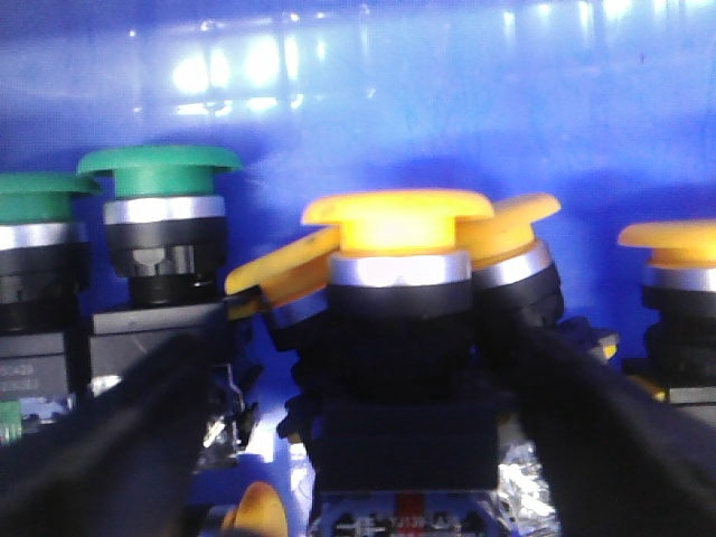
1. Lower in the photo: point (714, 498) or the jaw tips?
Point (714, 498).
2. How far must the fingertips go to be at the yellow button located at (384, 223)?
4 cm.
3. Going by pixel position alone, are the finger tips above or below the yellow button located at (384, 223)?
Below.
